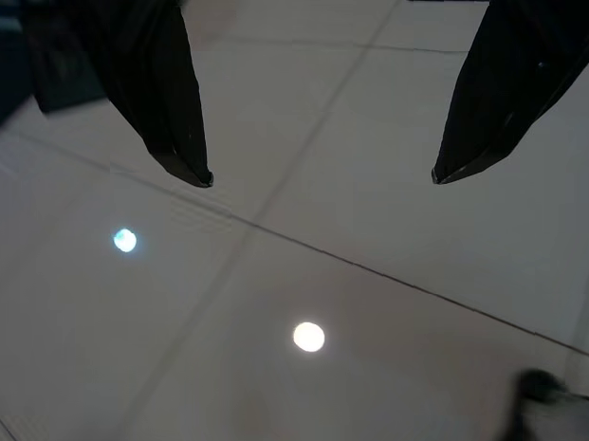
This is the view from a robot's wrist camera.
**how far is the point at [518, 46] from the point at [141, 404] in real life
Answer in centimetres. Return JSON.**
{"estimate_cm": 75.1}

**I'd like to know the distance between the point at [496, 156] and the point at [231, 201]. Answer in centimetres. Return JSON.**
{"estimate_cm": 76.4}

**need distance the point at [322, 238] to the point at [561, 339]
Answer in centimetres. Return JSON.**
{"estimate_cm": 40.5}

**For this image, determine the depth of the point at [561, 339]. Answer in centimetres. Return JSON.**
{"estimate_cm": 51.7}

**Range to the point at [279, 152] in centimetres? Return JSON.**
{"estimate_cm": 86.5}

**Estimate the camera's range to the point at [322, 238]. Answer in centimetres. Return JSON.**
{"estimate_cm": 72.7}

